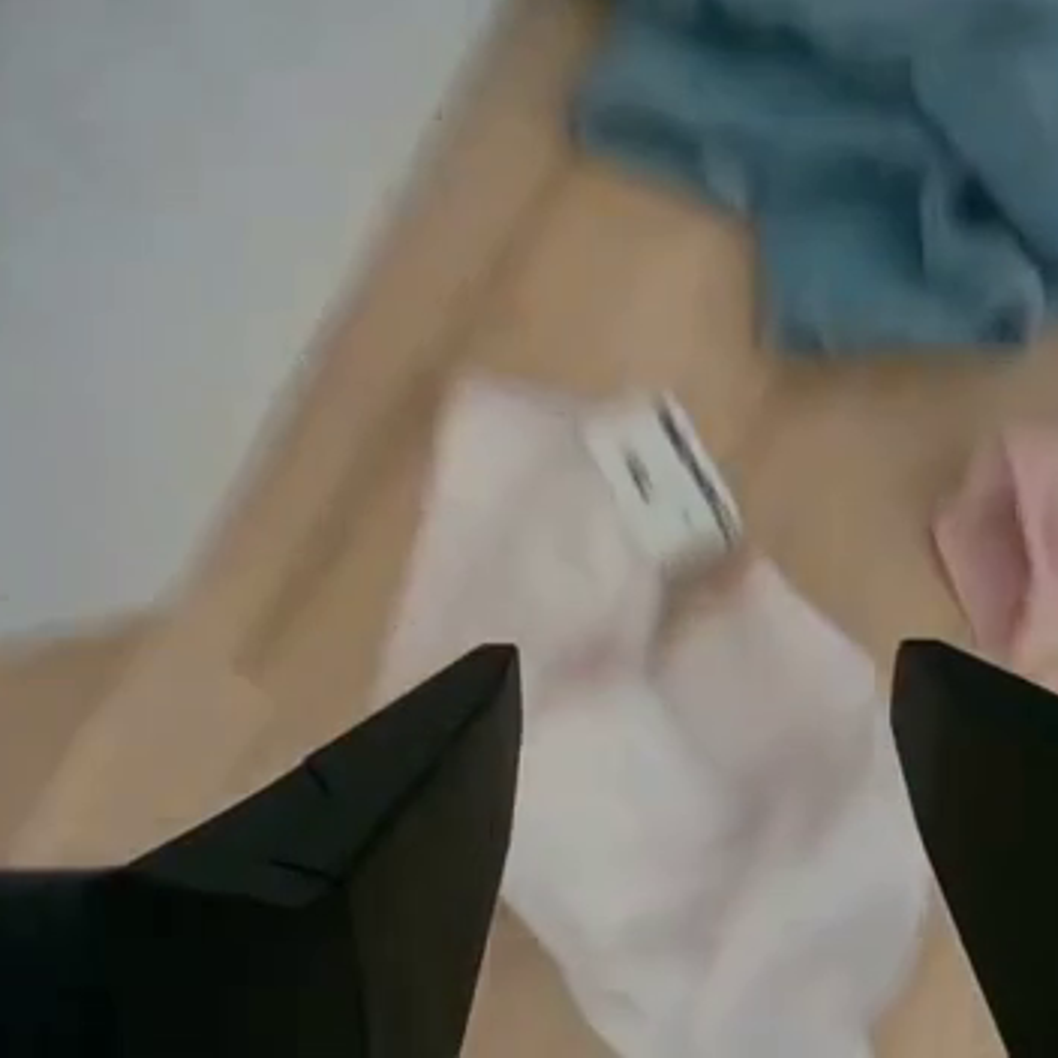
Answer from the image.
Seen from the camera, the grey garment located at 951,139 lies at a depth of 30.9 cm.
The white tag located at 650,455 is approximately 3.7 cm in width.
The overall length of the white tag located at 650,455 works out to 6.1 cm.
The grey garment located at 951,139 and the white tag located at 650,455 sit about 14.0 cm from each other.
